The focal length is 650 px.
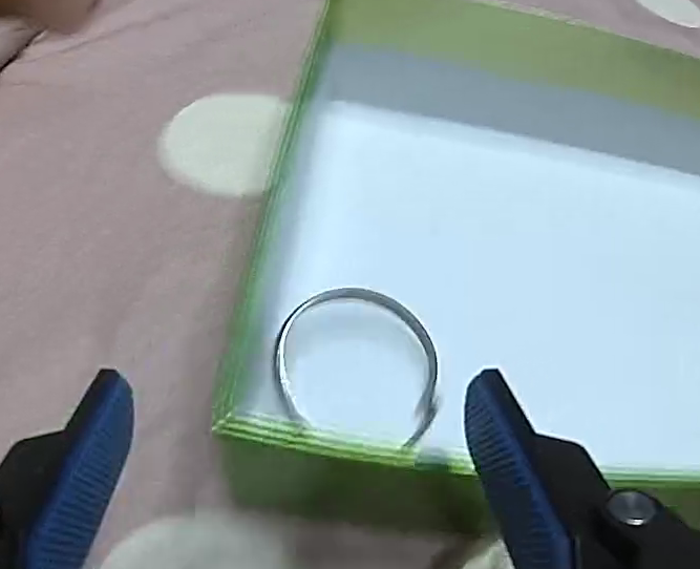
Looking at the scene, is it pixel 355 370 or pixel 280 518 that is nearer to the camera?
pixel 280 518

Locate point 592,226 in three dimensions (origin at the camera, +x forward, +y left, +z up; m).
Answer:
(0.285, -0.113, 0.025)

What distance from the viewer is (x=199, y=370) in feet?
0.733

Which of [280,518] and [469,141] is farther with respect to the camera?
[469,141]

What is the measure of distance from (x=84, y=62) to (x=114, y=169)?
86 millimetres

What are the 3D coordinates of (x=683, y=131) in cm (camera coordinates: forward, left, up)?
(29.5, -17.4, 7.4)

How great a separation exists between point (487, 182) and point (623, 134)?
8.2 centimetres

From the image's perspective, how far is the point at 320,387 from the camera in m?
0.223

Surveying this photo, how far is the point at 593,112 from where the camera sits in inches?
11.59

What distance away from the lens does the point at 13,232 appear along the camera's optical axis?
0.798 feet

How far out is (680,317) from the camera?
0.857 ft

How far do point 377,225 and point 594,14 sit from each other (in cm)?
27.3

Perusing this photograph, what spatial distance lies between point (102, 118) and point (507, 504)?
265 millimetres

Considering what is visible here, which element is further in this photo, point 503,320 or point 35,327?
point 503,320

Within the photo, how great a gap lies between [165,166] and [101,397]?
189 millimetres

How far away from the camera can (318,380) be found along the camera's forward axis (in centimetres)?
22.4

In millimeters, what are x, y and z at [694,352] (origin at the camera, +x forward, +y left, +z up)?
(251, -149, -33)

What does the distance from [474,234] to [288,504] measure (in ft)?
0.465

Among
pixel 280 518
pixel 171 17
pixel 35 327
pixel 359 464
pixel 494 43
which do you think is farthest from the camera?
pixel 171 17

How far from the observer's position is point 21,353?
0.214 metres

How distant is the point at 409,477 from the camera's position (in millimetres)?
150

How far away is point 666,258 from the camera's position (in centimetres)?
28.0

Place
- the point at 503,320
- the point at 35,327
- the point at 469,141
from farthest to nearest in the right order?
the point at 469,141, the point at 503,320, the point at 35,327
